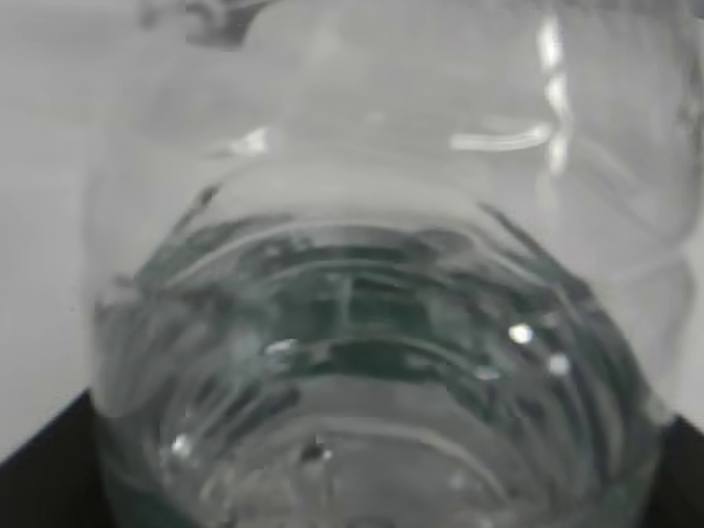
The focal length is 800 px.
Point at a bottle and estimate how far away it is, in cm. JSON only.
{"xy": [395, 191], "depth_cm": 29.6}
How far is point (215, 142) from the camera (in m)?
0.323
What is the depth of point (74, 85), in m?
0.371
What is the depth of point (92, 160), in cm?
30.5
